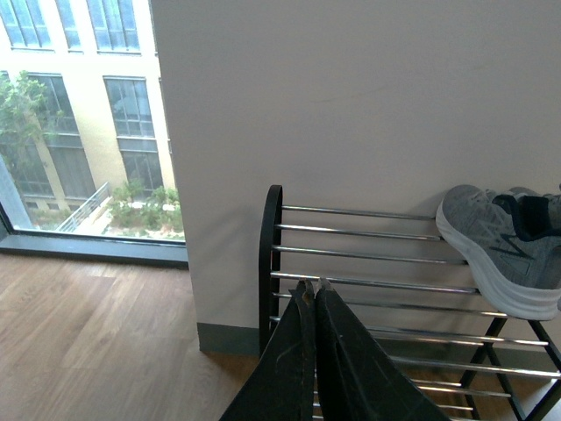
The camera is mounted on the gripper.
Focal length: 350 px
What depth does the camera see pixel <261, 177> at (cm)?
Estimated at 59.5 cm.
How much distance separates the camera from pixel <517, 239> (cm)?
It's about 39.6 cm away.
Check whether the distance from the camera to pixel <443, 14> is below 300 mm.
no
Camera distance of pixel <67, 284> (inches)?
Close to 43.2 in.
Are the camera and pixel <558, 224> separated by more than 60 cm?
no
